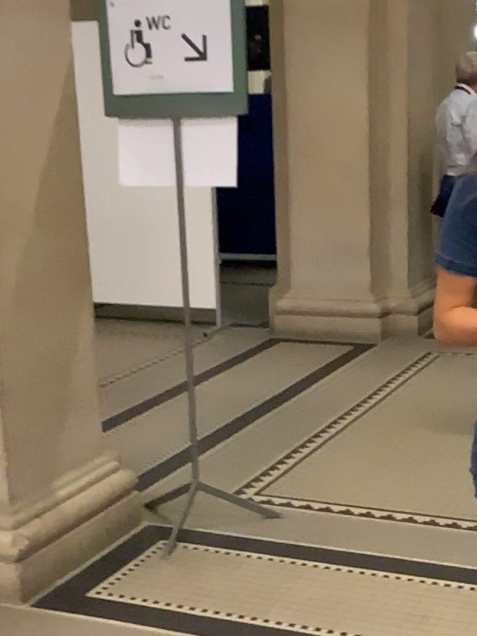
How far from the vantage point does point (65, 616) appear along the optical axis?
11.2 feet

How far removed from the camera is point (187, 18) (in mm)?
3864

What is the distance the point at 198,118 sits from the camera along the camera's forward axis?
3.92 metres

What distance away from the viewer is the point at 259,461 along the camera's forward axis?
471cm

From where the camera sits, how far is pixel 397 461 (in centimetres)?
465

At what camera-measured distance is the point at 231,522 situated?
411 cm

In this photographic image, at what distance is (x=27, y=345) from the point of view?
12.2 feet

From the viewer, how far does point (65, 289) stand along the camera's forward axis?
386 centimetres

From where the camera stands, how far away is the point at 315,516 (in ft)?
13.5
